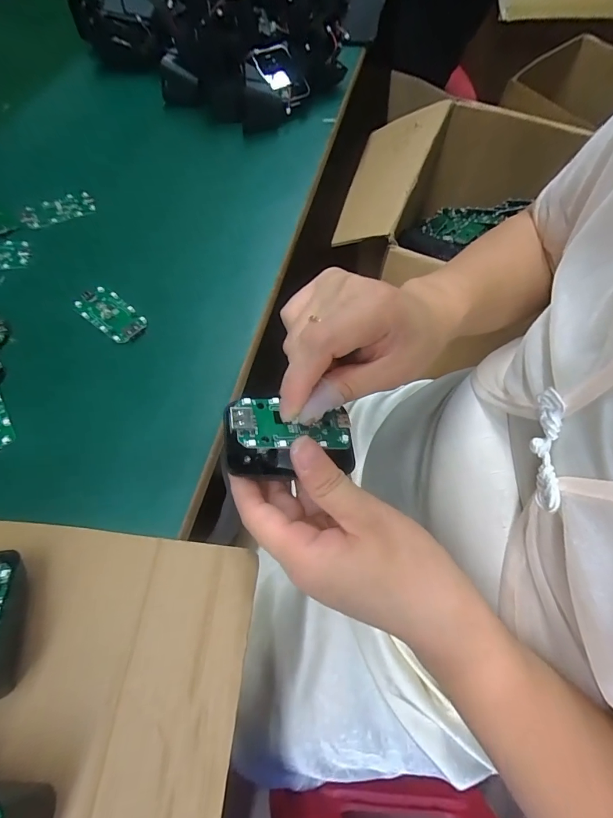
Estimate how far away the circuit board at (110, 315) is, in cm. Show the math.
Endpoints: (84, 293), (138, 337)
Physical size ≈ 5.5 cm
Size in the image = √((138 − 84)² + (337 − 293)²) = 70 px
Focal length ≈ 390 px
Depth = focal length × physical size / size in the image = 390 × 5.5 / 70 = 30.6 cm
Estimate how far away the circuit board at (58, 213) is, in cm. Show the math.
Endpoints: (20, 221), (94, 200)
Physical size ≈ 7.2 cm
Size in the image = √((94 − 20)² + (221 − 200)²) = 77 px
Depth = focal length × physical size / size in the image = 390 × 7.2 / 77 = 36.5 cm
